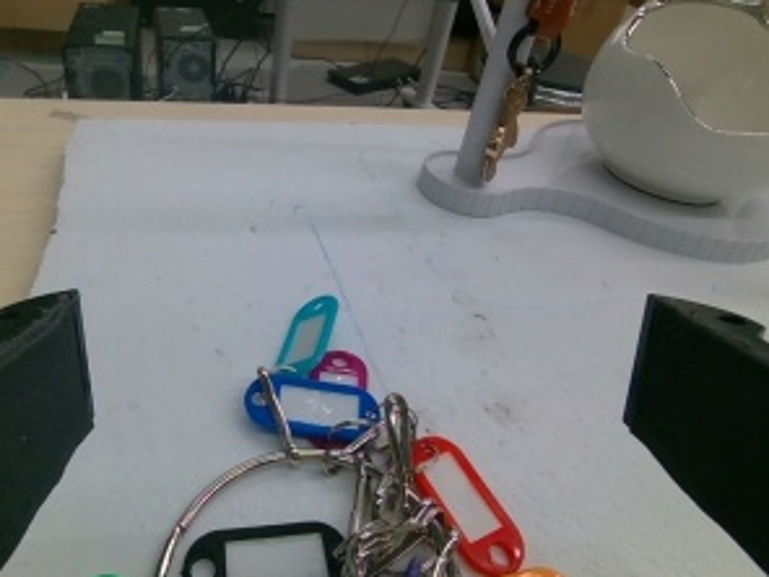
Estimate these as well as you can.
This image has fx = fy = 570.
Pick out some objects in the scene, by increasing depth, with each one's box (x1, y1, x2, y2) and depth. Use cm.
1. hanging key: [483, 65, 538, 182]; 29.9 cm
2. black speaker: [62, 3, 143, 99]; 136.7 cm
3. black speaker: [153, 8, 216, 101]; 152.1 cm

